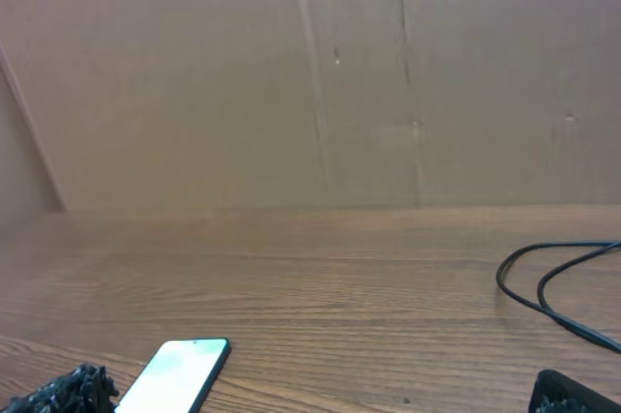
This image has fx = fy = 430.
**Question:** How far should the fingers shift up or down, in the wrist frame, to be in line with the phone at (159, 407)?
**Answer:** Down: 20.5 centimeters

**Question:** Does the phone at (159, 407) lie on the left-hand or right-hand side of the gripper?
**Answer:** Left

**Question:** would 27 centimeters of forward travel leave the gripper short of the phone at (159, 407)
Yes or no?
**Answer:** No

